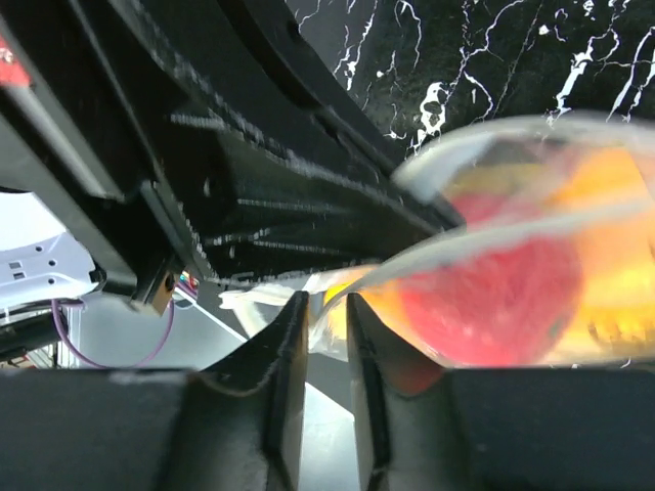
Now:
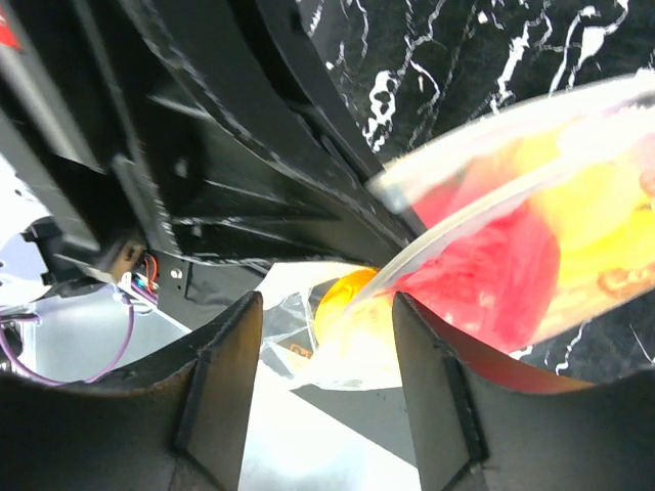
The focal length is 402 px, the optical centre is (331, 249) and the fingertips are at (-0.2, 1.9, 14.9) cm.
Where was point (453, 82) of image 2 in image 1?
[508, 95]
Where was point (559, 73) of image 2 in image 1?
[624, 89]
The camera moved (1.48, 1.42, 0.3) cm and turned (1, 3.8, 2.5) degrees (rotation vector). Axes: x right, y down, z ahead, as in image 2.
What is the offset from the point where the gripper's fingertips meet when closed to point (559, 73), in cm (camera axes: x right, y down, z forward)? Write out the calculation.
In image 1: (624, 89)
Lens distortion: small, but the point shifts too little to triangulate reliably
Depth ≈ 29.4 cm
Right of the camera ≈ 16.9 cm
Down from the camera ≈ -13.1 cm
Offset = (right, down, depth) − fingertips = (16.9, -13.1, 29.4) − (-0.2, 1.9, 14.9) = (17.1, -15.0, 14.5) cm
Between the fingers? no
